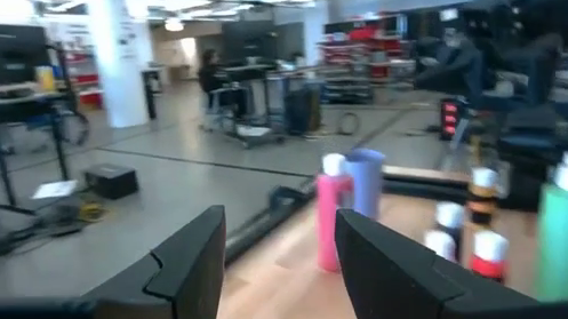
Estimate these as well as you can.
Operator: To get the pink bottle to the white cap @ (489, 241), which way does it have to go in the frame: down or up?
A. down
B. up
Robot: A
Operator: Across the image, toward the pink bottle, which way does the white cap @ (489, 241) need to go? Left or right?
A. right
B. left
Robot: B
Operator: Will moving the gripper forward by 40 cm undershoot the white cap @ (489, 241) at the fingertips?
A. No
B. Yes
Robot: A
